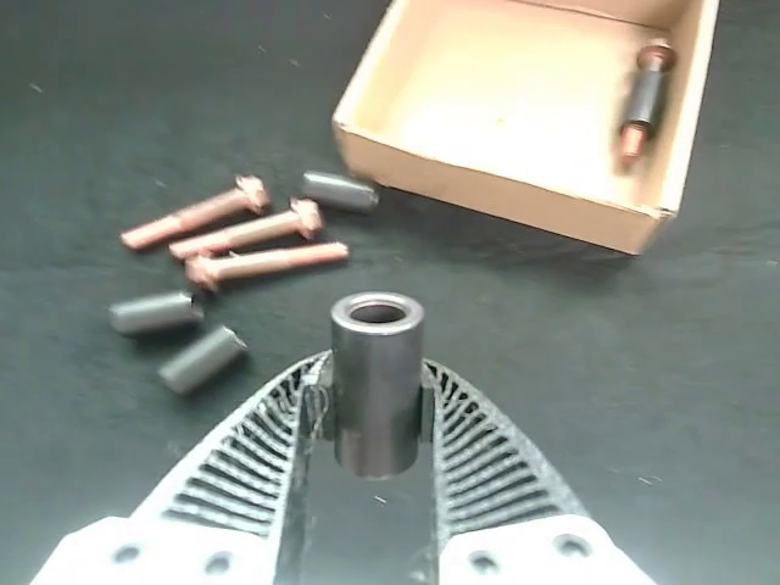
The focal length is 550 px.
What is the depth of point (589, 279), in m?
0.270
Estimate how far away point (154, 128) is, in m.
0.337
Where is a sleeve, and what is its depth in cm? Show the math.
Pixel: (378, 355)
Edge pixels: (377, 293), (377, 478)
Apparent span = 478 - 293 = 185 px
True span ≈ 4.1 cm
Distance from the camera = focal length × true span / apparent span = 550 × 4.1 / 185 = 12.2 cm
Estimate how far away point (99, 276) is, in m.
0.301
